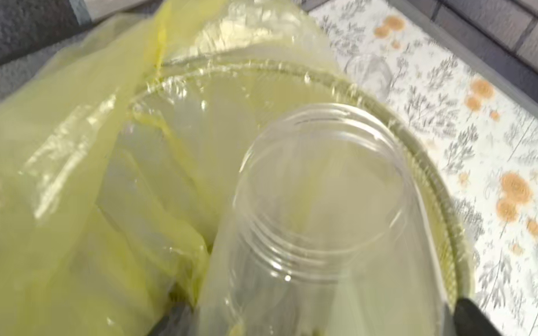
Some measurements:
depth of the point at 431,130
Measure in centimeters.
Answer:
57.5cm
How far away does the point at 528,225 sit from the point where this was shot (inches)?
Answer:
20.0in
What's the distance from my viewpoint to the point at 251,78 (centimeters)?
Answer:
27.0cm
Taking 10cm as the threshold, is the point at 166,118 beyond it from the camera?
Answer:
yes
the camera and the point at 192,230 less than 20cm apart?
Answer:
no
